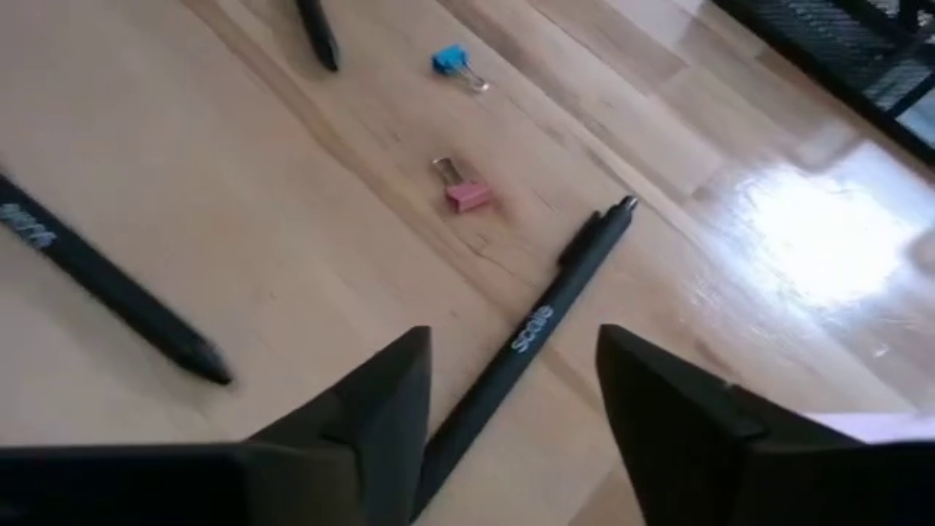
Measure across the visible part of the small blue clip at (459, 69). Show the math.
True span ~ 2.5 cm
Edges: (441, 51), (482, 92)
Span in pixels = sqrt((482 - 441)**2 + (92 - 51)**2) = 58 px
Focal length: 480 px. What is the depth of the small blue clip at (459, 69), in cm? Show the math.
Distance from the camera = focal length * true span / span in pixels = 480 * 2.5 / 58 = 20.7 cm
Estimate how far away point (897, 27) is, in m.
0.271
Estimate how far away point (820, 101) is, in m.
0.253
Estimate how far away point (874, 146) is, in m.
0.242
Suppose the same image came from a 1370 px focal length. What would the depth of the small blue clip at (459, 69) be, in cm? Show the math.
Distance from the camera = focal length * true span / span in pixels = 1370 * 2.5 / 58 = 59.1 cm
